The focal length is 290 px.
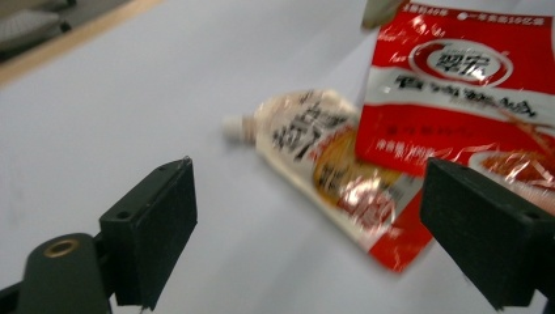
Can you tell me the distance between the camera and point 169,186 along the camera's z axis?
0.079 m

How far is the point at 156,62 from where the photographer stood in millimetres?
308

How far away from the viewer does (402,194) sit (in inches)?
6.99

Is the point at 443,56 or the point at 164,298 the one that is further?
the point at 443,56

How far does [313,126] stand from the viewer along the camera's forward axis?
0.223 m

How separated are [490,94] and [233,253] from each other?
246mm

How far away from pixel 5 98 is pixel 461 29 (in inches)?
18.67

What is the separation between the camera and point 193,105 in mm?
266

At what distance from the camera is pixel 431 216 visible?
9.1 cm

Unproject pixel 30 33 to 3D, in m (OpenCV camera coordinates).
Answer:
(-1.220, -0.610, 1.393)

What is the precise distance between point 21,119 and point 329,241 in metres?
0.311

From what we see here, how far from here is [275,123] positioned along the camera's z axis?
23.2 cm

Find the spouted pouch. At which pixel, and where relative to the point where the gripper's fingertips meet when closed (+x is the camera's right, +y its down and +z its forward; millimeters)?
(314,149), offset (17, -13, 92)

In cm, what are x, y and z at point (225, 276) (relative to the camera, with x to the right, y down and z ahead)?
(-3.3, 7.5, 17.7)

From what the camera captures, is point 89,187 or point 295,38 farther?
point 295,38

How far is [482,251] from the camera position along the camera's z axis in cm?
7.2

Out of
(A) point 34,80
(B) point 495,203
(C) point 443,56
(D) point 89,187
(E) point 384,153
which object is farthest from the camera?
(A) point 34,80

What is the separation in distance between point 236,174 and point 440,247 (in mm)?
146
